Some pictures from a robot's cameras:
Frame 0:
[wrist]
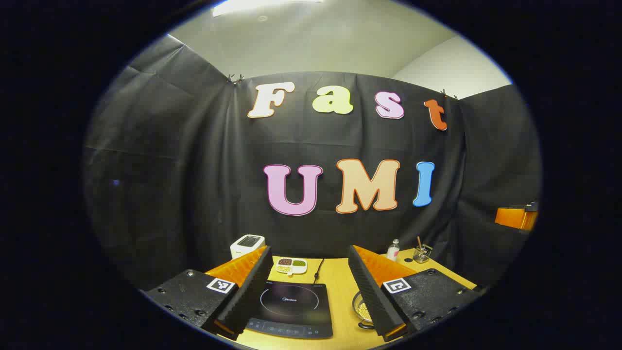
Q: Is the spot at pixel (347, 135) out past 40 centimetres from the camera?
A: Yes
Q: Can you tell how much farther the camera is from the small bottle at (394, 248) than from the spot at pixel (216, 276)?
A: Depth difference is 54.0 centimetres.
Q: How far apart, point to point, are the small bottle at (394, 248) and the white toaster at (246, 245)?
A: I'd say 71.2 centimetres.
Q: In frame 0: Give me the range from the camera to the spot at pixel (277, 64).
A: It's about 102.4 centimetres away.
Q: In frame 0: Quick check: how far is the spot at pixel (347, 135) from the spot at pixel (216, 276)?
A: I'd say 86.4 centimetres.
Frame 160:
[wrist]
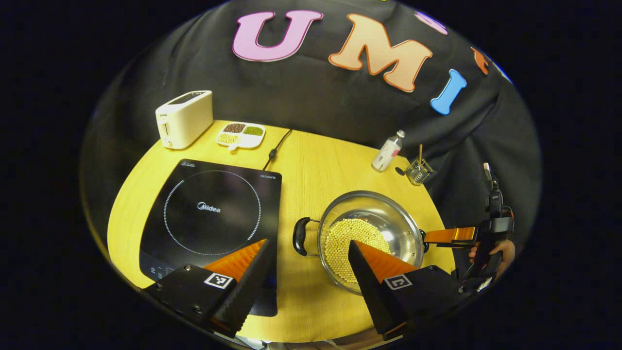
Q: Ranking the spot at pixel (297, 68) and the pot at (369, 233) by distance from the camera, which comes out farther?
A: The spot at pixel (297, 68), by depth.
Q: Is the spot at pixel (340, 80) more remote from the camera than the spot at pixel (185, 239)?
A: Yes
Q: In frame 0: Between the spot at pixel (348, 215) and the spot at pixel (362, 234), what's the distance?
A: Around 16.1 centimetres.
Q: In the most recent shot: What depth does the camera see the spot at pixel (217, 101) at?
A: The spot at pixel (217, 101) sits about 48.3 centimetres away.
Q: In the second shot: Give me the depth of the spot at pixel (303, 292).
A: It's roughly 21.0 centimetres from the lens.
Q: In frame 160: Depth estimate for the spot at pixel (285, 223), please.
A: 32.0 centimetres, roughly.
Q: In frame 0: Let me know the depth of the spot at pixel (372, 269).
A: About 9.3 centimetres.
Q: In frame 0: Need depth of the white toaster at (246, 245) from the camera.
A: Its depth is about 62.1 centimetres.
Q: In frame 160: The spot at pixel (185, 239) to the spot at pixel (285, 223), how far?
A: Around 21.1 centimetres, point to point.
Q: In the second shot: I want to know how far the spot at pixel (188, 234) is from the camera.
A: About 18.7 centimetres.
